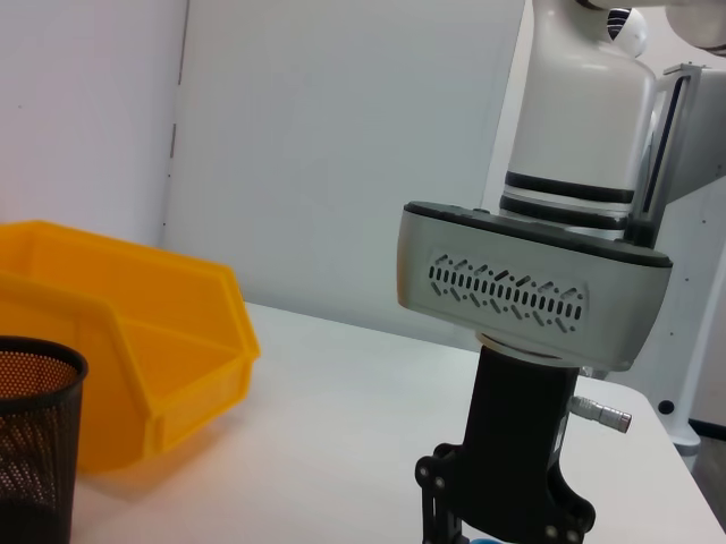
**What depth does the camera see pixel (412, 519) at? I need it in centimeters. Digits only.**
45.3

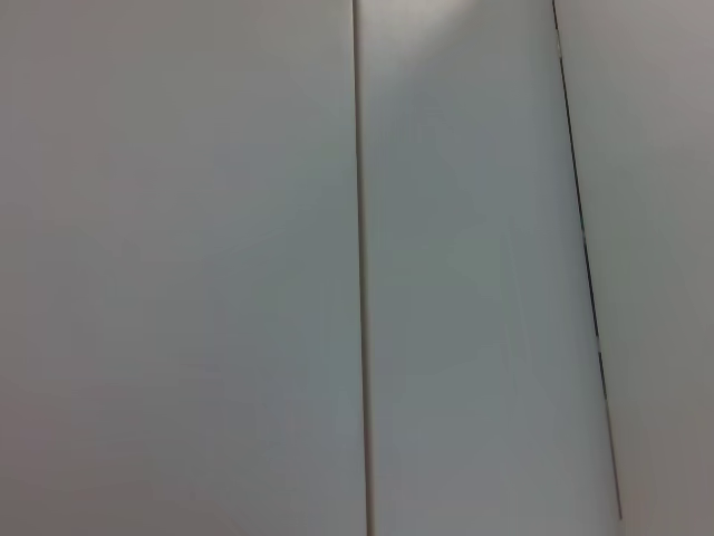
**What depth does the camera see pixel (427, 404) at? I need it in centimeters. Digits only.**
56.3

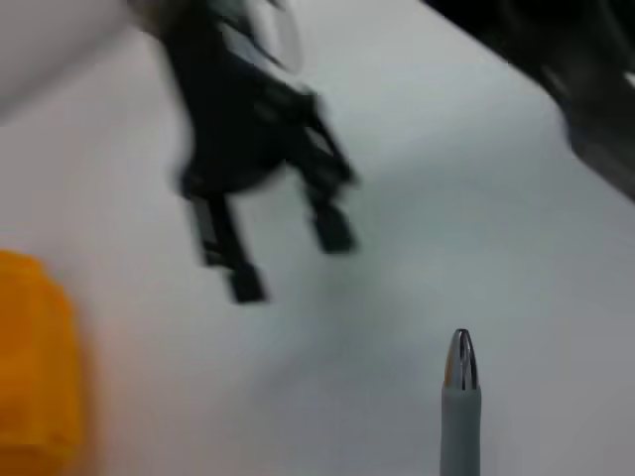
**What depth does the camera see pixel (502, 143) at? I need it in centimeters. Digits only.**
35.5

